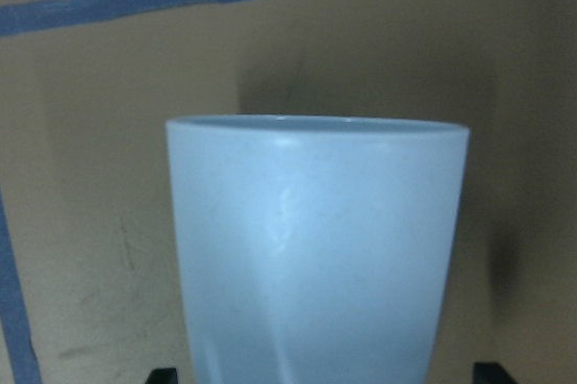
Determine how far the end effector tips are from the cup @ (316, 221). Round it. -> 8 centimeters
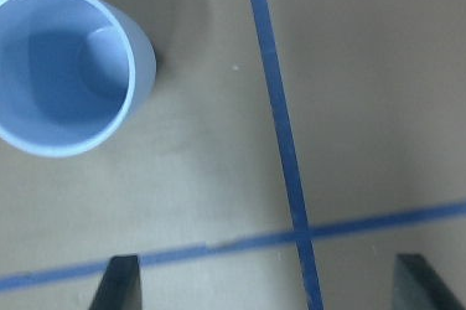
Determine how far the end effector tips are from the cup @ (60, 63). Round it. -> 23 centimeters
